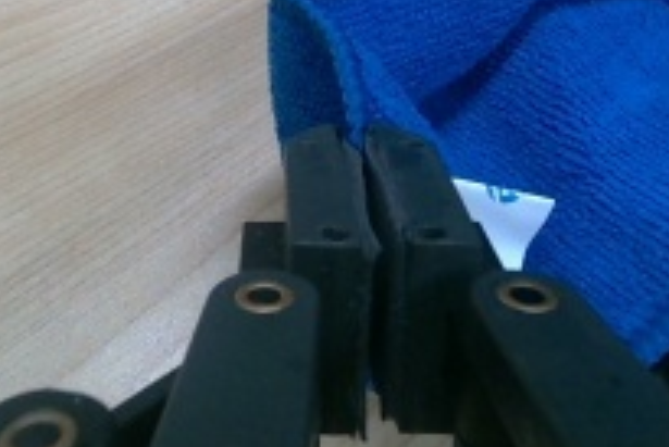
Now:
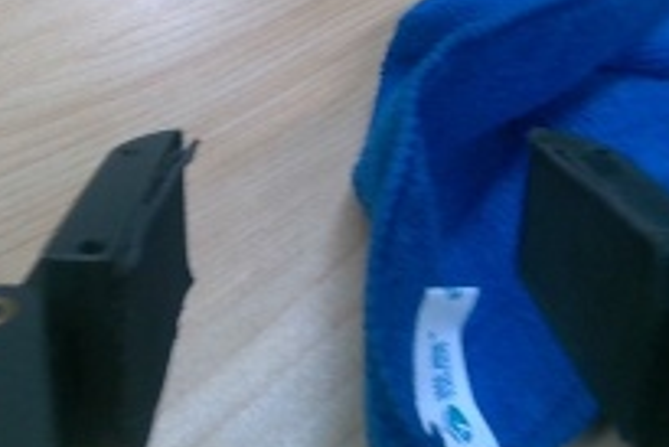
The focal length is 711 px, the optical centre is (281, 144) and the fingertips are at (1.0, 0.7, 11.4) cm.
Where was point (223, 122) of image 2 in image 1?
[174, 35]
